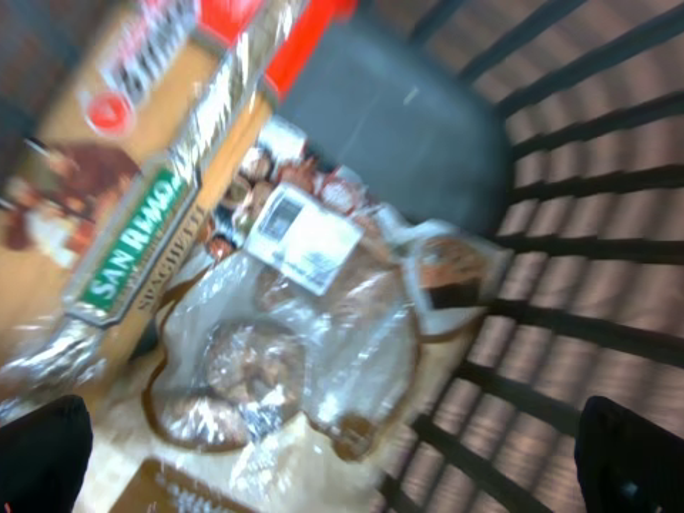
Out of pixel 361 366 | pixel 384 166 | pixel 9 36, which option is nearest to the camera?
pixel 9 36

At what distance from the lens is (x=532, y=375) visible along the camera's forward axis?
20.1 centimetres

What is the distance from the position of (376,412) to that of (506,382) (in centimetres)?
6.7

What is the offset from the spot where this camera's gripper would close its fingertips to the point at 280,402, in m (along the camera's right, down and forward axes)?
(-0.027, 0.038, 0.133)

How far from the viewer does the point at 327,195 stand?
0.792 ft

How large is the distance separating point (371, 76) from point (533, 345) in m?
0.168

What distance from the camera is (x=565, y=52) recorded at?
213 millimetres

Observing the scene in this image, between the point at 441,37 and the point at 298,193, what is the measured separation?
11.0 centimetres

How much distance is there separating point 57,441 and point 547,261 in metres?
0.212

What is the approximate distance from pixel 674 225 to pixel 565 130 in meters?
0.081

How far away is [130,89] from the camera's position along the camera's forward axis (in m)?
0.192

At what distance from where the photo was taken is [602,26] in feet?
0.632

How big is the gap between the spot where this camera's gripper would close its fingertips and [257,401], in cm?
14.1

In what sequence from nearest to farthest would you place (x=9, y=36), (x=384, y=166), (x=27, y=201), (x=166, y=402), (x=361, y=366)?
(x=9, y=36) → (x=27, y=201) → (x=166, y=402) → (x=361, y=366) → (x=384, y=166)

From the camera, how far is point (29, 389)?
190 mm

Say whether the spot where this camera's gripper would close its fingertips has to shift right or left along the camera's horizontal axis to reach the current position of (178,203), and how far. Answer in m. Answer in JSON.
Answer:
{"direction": "left", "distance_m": 0.068}

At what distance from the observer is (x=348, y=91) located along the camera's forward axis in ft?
0.861

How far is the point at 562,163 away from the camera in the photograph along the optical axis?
0.243 m

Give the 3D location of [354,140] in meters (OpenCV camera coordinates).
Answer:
(0.007, -0.066, 0.264)

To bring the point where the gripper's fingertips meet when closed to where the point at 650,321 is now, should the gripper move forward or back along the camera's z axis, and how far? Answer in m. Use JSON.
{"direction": "forward", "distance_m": 0.075}

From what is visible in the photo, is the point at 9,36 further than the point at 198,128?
No

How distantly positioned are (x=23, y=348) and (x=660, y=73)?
28.6cm

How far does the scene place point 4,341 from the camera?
0.610ft

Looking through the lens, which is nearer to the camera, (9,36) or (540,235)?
(9,36)

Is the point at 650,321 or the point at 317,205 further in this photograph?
the point at 317,205

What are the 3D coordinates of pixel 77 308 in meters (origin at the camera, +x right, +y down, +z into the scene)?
(-0.113, 0.022, 0.193)

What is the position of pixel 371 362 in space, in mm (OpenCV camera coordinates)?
(15, 55, 239)
